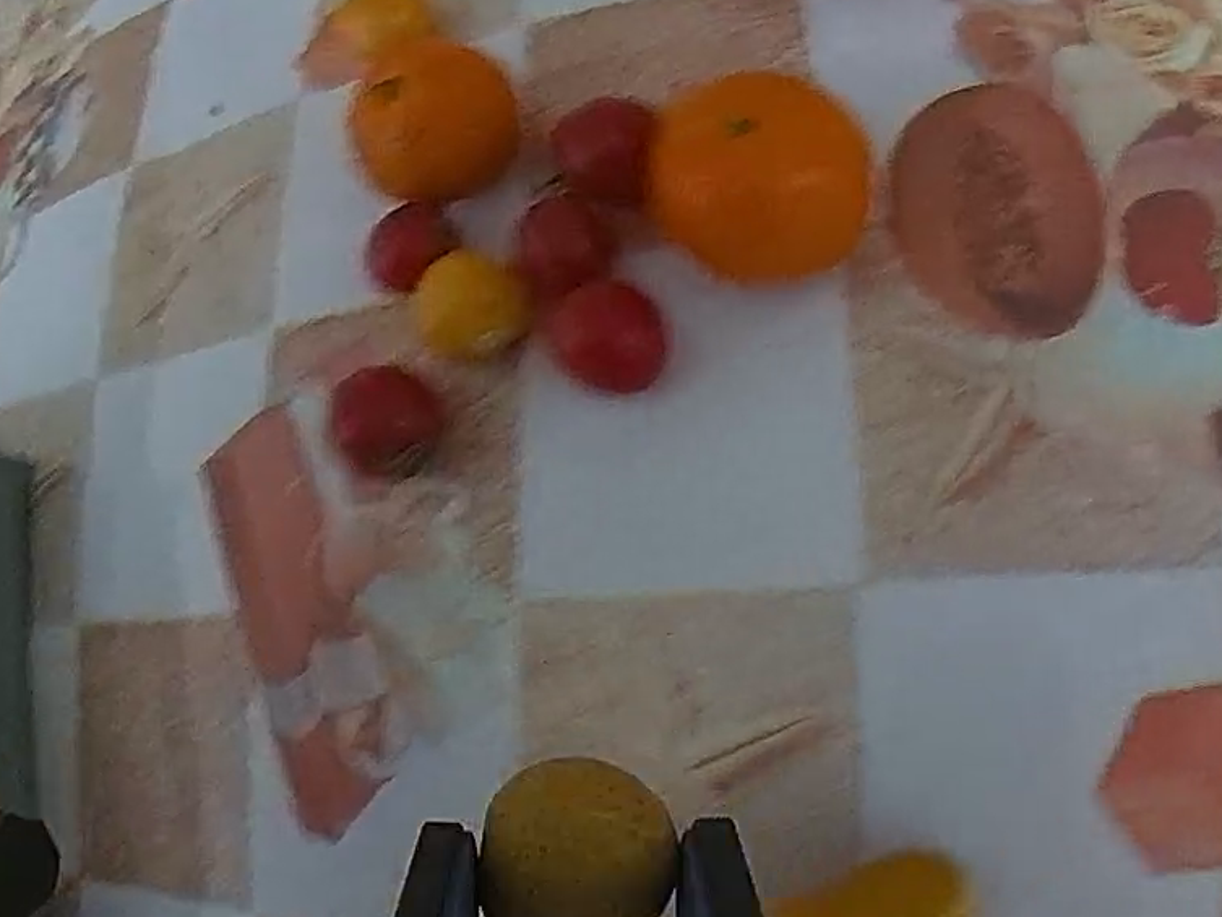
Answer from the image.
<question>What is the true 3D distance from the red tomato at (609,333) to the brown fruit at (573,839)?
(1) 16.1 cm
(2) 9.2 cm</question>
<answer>2</answer>
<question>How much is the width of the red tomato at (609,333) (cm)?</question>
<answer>2.1 cm</answer>
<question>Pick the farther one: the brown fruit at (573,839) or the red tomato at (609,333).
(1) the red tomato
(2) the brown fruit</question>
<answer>1</answer>
